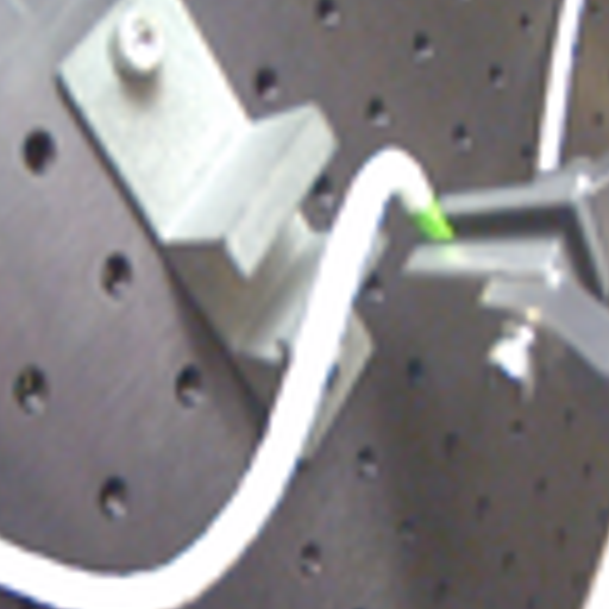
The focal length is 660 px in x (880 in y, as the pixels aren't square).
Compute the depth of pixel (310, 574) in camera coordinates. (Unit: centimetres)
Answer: 16.1 cm
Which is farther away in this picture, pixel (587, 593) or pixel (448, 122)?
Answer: pixel (587, 593)
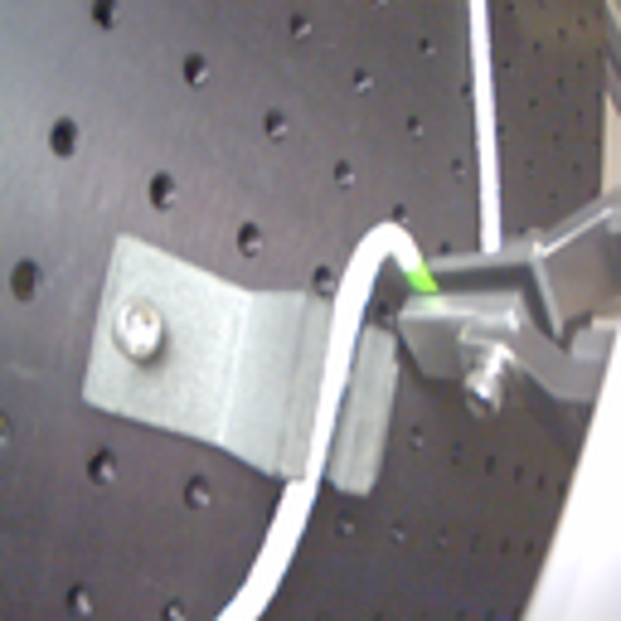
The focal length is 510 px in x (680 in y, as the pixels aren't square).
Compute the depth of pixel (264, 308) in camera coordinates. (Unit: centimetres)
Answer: 11.4 cm
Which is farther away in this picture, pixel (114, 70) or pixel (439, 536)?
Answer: pixel (439, 536)
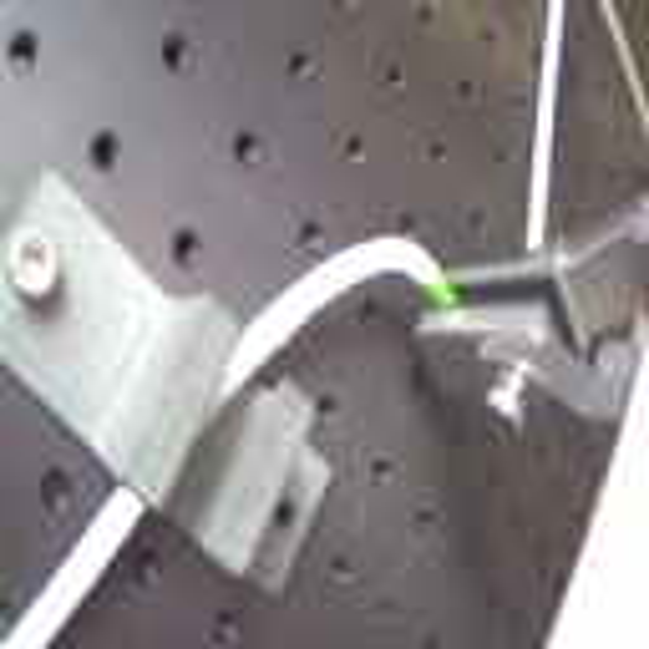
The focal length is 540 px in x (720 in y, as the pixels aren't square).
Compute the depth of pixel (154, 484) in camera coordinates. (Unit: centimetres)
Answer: 8.2 cm
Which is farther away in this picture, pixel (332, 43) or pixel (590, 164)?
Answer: pixel (590, 164)
